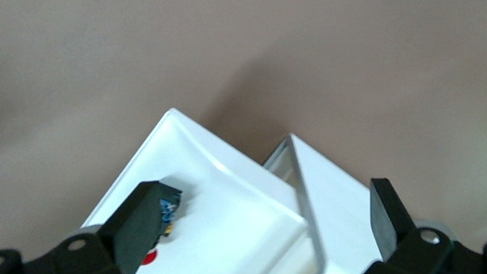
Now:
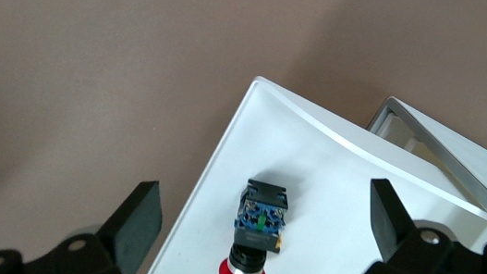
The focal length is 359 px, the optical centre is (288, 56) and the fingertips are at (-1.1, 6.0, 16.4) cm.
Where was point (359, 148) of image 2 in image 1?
[227, 169]
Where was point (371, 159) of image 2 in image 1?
[234, 178]
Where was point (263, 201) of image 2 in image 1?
[162, 198]
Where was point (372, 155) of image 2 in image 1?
[237, 176]
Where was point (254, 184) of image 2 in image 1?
[159, 185]
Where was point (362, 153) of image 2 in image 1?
[229, 173]
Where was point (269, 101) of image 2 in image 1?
[176, 126]
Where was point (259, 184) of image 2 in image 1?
[162, 185]
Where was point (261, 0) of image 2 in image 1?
[197, 45]
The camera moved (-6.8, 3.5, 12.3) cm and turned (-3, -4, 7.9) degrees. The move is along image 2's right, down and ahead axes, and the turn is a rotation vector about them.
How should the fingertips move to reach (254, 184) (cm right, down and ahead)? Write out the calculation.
Match in image 1: (159, 185)
Lens distortion: small
Without the rotation = (159, 185) rotated by (3, 4, -7.9) degrees = (205, 176)
Disparity in x = 205 - 254 = -49 px
Pixels from centre = 205 - 288 = -83 px
Depth = (focal length * move right - pixels from centre * move ahead) / disparity = (359 * (-6.8) - (-83) * 12.3) / (-49) = (-2441.2 - (-1020.9)) / (-49) = -1420.3 / (-49) = 29.0 cm
Right of the camera = (x - centre x) * depth / focal length = (254 - 288) * 29.0 / 359 = -2.7 cm
Down from the camera = (y - centre y) * depth / focal length = (184 - 56) * 29.0 / 359 = 10.3 cm
Offset = (right, down, depth) - fingertips = (-2.7, 10.3, 29.0) - (-1.1, 6.0, 16.4) = (-1.6, 4.3, 12.6) cm
Is that point where the fingertips would close? no
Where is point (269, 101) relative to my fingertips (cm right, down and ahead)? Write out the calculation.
Match in image 1: (176, 126)
Lens distortion: small
Without the rotation = (176, 126) rotated by (3, 4, -7.9) degrees = (213, 118)
Disparity in x = 213 - 269 = -56 px
Pixels from centre = 213 - 288 = -75 px
Depth = (focal length * move right - pixels from centre * move ahead) / disparity = (359 * (-6.8) - (-75) * 12.3) / (-56) = (-2441.2 - (-922.5)) / (-56) = -1518.7 / (-56) = 27.1 cm
Right of the camera = (x - centre x) * depth / focal length = (269 - 288) * 27.1 / 359 = -1.4 cm
Down from the camera = (y - centre y) * depth / focal length = (101 - 56) * 27.1 / 359 = 3.4 cm
Offset = (right, down, depth) - fingertips = (-1.4, 3.4, 27.1) - (-1.1, 6.0, 16.4) = (-0.3, -2.6, 10.7) cm
Is that point where the fingertips would close? no
